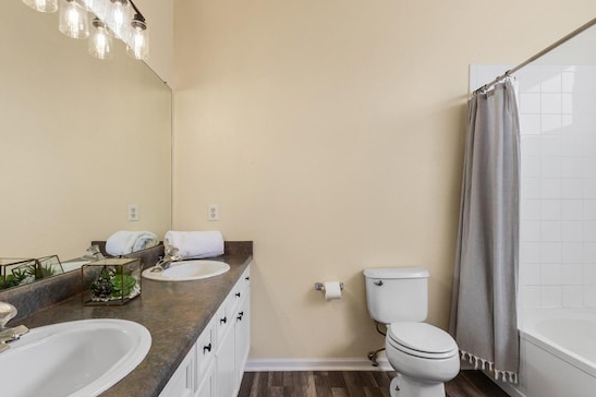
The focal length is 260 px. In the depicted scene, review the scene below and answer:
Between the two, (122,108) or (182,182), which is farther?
(182,182)

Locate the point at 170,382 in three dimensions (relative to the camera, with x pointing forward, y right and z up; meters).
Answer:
(0.61, -0.31, -0.45)

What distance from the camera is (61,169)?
94 cm

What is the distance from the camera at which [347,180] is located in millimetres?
1858

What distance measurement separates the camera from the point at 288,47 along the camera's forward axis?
1.88 m

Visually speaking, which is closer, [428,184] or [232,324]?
[232,324]

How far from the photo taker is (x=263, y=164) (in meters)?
1.84

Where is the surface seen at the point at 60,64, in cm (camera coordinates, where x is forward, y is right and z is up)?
(95, -87, 48)

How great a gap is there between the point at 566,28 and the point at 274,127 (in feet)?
7.09

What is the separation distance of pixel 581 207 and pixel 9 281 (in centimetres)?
303

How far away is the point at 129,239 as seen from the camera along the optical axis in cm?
135

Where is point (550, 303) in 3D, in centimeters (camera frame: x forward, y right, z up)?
(179, 172, -72)

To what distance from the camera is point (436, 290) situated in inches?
72.8

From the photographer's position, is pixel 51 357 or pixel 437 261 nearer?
pixel 51 357

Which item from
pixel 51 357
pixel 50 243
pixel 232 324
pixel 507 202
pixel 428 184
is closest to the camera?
pixel 51 357

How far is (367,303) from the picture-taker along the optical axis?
1.74 m

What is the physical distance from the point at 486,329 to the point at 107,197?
7.34ft

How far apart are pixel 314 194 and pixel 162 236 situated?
1.06 m

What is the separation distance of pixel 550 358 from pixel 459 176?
44.7 inches

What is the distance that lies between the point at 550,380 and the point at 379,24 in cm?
236

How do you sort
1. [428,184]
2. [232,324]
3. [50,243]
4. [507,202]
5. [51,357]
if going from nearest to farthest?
[51,357], [50,243], [232,324], [507,202], [428,184]

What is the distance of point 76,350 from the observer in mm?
683

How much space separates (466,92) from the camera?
1.90m
